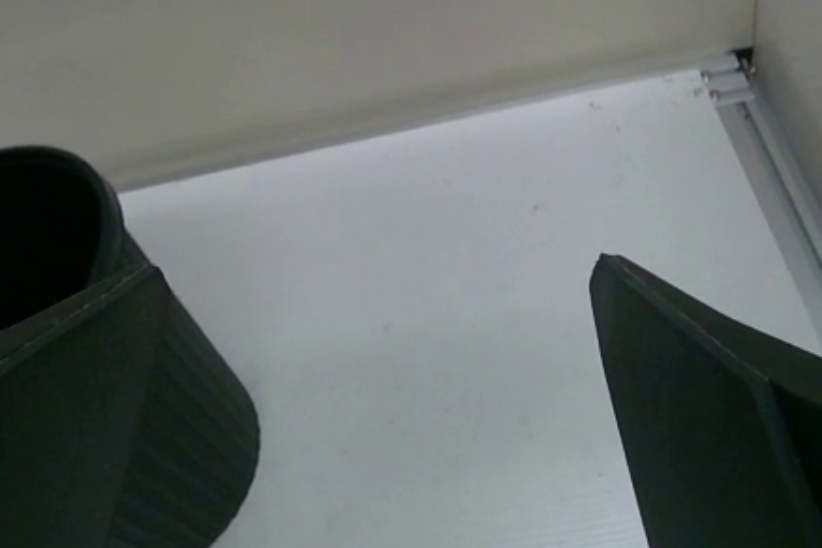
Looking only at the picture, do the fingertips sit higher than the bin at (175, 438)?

yes

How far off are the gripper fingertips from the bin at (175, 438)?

39.3 centimeters

